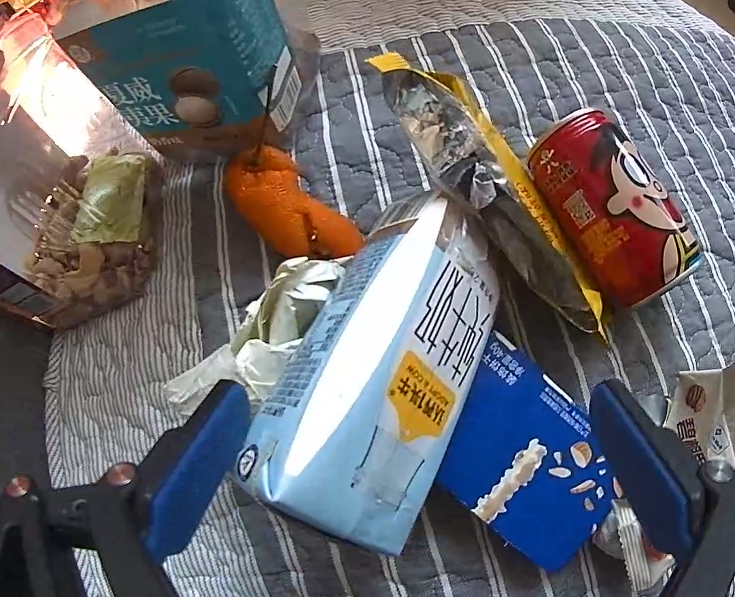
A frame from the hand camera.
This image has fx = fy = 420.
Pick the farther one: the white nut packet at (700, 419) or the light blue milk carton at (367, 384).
white nut packet
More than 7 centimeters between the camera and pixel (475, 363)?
Yes.
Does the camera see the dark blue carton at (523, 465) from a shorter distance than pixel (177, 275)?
Yes.
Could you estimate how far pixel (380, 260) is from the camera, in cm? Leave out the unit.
12.7
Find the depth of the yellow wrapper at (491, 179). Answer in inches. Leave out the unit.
5.2
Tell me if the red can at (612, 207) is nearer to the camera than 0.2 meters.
Yes.
